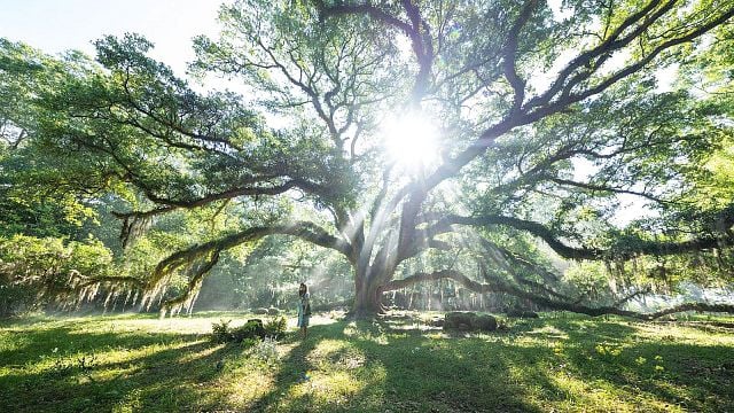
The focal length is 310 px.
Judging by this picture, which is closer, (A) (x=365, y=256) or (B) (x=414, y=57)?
(B) (x=414, y=57)

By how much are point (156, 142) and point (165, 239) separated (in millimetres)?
4858

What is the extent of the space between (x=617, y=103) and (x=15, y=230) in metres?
29.4

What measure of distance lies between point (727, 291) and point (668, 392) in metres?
11.6

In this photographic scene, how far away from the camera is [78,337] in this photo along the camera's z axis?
35.1 ft

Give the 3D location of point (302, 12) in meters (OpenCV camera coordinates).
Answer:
(-2.71, -8.12, 12.92)

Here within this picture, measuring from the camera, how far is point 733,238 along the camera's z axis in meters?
9.16

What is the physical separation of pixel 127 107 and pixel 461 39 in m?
12.9

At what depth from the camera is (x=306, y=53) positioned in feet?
50.6

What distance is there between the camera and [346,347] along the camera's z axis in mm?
9555

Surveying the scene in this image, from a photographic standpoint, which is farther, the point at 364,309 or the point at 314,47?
the point at 364,309

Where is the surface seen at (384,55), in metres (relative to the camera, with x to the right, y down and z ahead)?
(0.84, -7.15, 14.66)

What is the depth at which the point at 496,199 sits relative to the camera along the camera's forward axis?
14.0m

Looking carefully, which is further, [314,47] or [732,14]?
[314,47]

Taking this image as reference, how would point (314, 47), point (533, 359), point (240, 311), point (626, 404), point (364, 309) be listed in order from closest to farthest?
point (626, 404)
point (533, 359)
point (314, 47)
point (364, 309)
point (240, 311)

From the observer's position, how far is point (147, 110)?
1173cm

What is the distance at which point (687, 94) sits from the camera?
464 inches

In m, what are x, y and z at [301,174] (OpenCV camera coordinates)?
(-2.50, -1.20, 11.72)

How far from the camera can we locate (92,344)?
9555 mm

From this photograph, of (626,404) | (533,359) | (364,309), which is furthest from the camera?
(364,309)

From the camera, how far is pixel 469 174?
16938 mm

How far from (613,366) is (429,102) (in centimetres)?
1176

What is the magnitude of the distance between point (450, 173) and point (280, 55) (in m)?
10.9
